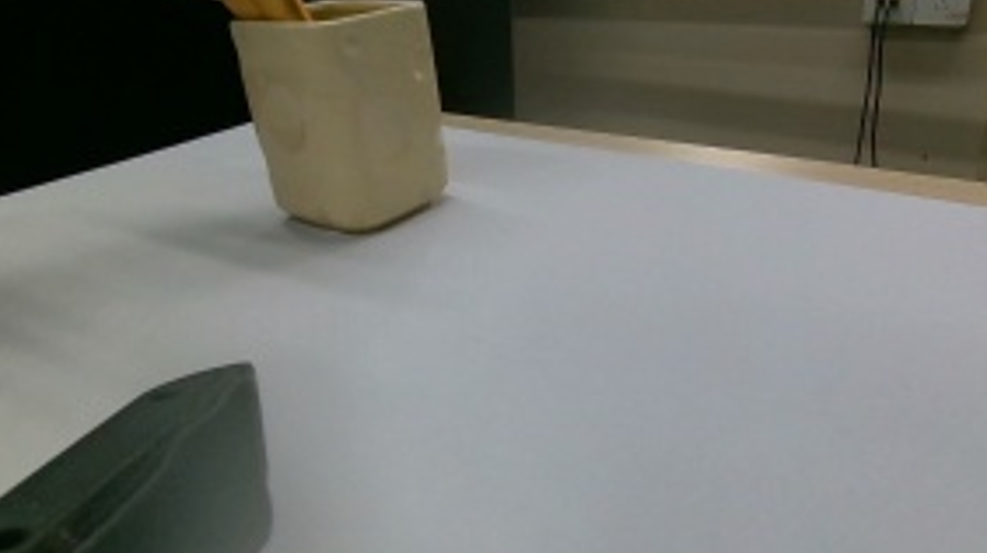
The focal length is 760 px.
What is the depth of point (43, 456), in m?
0.26
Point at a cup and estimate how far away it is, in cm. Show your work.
Location: (337, 68)
Edge pixels: (259, 136), (436, 94)
Size in pixels = sqrt((436 - 259)^2 + (136 - 94)^2) = 182 px
Real size: about 9.6 cm
Depth = focal length * real size / size in pixels = 760 * 9.6 / 182 = 40.1 cm
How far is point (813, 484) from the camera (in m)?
0.22
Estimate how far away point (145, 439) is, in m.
0.07
